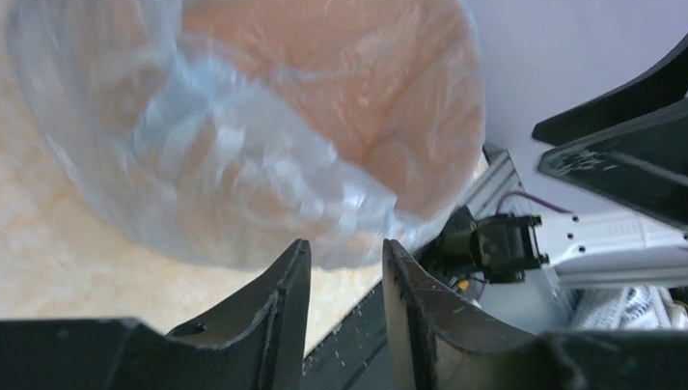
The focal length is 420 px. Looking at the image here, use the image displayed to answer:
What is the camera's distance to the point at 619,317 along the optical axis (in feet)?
2.531

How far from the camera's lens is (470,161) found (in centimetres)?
27.1

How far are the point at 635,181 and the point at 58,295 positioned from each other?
392mm

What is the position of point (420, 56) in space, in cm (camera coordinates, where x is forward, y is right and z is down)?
(31.2, 5.7, -10.4)

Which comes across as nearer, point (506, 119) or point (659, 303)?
point (506, 119)

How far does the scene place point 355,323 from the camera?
0.493 metres

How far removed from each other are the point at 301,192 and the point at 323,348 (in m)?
0.339

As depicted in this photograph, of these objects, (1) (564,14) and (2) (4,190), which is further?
(1) (564,14)

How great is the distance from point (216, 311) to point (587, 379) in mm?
69

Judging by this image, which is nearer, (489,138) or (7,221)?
(7,221)

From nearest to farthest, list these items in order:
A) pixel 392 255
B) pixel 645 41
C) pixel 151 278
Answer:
pixel 392 255 < pixel 151 278 < pixel 645 41

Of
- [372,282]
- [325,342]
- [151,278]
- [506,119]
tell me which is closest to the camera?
[151,278]

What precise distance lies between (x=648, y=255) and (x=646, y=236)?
332 millimetres

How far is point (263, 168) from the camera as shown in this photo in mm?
154

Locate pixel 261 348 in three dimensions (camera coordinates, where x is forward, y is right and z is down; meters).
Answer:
(0.070, -0.014, 0.026)

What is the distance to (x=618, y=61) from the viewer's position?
0.634 meters

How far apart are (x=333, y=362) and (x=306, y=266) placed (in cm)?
37.2

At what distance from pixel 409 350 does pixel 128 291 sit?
0.328 m

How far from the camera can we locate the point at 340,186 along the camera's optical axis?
0.570ft

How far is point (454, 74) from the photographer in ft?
0.966

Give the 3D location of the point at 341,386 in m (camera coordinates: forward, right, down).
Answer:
(0.460, -0.003, 0.212)

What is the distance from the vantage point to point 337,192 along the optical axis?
17.3 centimetres

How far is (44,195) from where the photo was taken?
0.321 metres
